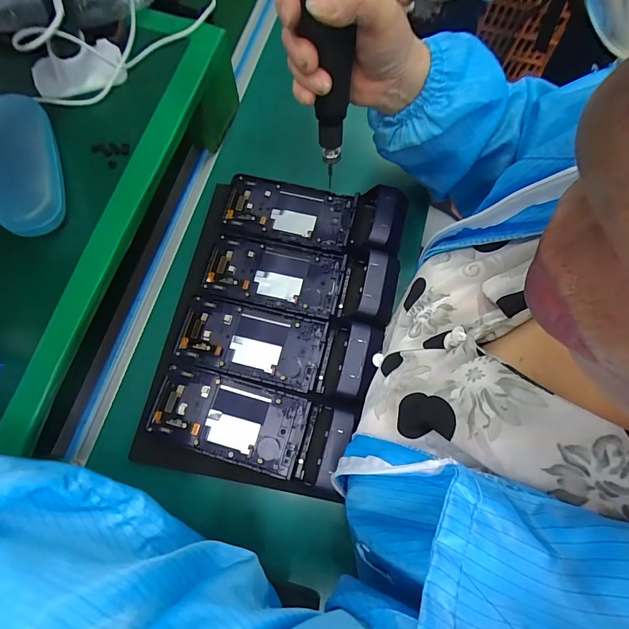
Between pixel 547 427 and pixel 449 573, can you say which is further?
pixel 547 427

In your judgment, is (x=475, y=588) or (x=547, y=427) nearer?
(x=475, y=588)

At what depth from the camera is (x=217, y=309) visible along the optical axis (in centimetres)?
43.4

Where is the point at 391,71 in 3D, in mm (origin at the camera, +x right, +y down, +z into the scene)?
(63, -197, 300)

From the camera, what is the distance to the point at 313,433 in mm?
393

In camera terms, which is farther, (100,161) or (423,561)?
(100,161)

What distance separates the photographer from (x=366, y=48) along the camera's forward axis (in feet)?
0.929

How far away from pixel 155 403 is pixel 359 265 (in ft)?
0.922

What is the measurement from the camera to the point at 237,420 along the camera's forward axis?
0.394 meters

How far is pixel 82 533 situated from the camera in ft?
0.762

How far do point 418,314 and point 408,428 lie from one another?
0.103m

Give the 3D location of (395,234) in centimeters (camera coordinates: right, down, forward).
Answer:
(9.3, -9.3, 42.7)

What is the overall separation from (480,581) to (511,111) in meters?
0.381

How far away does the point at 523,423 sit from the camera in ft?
0.597

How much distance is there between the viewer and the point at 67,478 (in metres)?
0.224

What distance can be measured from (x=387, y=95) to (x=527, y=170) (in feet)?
0.454

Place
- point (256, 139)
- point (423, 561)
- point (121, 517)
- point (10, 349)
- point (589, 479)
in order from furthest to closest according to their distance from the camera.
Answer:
point (256, 139) → point (10, 349) → point (121, 517) → point (423, 561) → point (589, 479)

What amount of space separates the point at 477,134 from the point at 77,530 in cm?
44.7

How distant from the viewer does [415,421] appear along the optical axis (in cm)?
23.9

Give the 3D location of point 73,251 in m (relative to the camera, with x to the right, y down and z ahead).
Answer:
(-0.258, -0.067, 0.395)

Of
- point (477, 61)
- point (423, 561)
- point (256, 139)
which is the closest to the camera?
point (423, 561)

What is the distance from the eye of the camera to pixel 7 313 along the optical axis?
379 mm

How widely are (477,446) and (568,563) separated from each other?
64 millimetres
